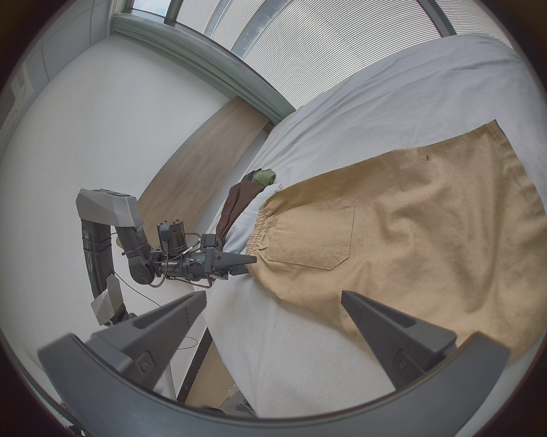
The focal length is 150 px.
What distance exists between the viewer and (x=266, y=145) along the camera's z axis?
3.336 ft

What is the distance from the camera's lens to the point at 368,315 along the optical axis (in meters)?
0.061

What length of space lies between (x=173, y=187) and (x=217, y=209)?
33.2 centimetres

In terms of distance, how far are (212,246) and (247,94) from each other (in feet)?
4.450

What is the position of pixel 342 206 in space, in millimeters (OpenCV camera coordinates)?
(110, -19, 219)

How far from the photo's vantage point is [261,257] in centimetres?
26.2

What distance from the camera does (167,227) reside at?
24.2cm

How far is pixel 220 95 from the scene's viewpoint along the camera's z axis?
42.56 inches

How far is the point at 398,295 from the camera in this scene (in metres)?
0.110

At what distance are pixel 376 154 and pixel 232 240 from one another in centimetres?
44.5

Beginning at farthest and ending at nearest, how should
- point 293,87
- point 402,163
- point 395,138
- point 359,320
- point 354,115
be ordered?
point 293,87 → point 354,115 → point 395,138 → point 402,163 → point 359,320

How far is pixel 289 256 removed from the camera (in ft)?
0.734

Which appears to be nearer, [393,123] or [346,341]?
[346,341]

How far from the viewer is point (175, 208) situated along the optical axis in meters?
0.819

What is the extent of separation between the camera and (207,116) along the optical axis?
1.017 meters

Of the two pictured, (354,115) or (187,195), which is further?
(187,195)

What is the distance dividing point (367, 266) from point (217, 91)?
168.0cm

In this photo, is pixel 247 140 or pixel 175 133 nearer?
pixel 175 133

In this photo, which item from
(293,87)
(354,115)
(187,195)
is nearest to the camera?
(354,115)

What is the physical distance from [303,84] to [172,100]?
107.6cm

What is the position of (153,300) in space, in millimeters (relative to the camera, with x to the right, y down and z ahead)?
(-804, 553, 741)

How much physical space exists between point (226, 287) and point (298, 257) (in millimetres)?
271

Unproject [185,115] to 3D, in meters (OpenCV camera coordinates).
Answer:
(-0.696, -0.824, 0.915)
